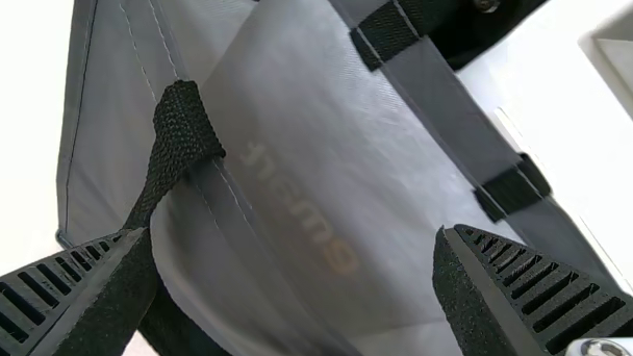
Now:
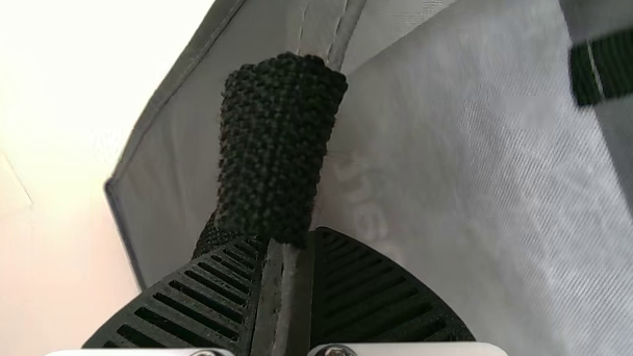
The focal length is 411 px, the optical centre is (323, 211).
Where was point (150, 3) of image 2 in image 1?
[48, 10]
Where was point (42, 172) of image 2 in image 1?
out of view
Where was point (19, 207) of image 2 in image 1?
out of view
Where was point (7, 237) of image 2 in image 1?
out of view
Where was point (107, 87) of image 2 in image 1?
[15, 97]
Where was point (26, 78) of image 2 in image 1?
out of view
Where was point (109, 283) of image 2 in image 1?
hidden
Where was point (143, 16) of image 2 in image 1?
[42, 22]
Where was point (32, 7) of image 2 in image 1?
out of view
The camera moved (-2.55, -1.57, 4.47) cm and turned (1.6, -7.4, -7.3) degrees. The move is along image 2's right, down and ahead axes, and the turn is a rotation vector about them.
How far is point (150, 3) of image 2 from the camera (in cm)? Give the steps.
In image 1: (48, 10)
Lens distortion: small
Without the rotation = (48, 10) rotated by (-1.6, 7.4, 7.3) degrees = (146, 10)
Parallax in y = 10 - 3 = 7 px, too small to triangulate
Depth ≈ 46.7 cm
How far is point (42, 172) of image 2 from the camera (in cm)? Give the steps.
In image 1: out of view, so can't triangulate
Depth ≈ 41.2 cm
